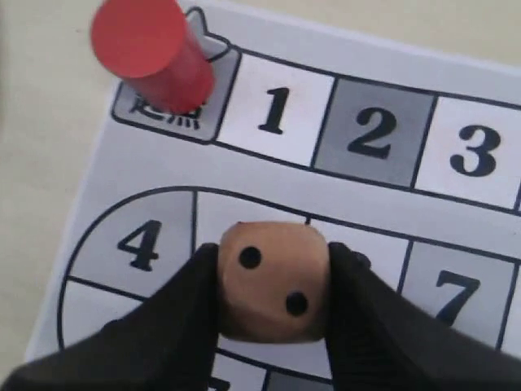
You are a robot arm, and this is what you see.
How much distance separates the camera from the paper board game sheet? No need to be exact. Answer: 0.18 meters
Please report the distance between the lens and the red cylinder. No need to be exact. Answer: 0.14 meters
